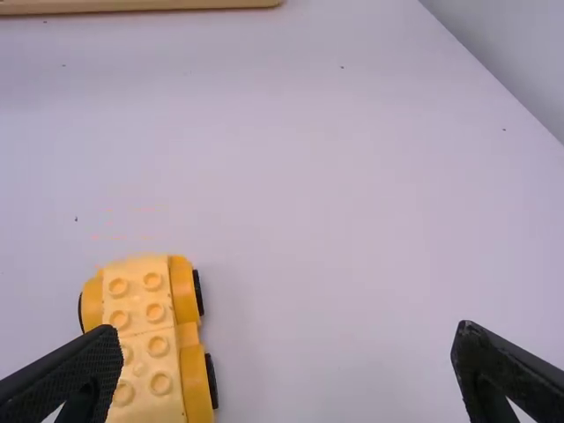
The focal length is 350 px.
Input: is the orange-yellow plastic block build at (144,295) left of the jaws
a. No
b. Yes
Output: b.
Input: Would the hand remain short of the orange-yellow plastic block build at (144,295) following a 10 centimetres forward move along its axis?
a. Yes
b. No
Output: b.
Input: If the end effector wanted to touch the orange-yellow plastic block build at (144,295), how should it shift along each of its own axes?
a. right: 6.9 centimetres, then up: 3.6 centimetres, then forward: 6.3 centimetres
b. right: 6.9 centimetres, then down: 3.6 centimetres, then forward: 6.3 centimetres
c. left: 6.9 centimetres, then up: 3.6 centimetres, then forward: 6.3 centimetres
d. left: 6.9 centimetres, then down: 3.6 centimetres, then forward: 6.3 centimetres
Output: d.
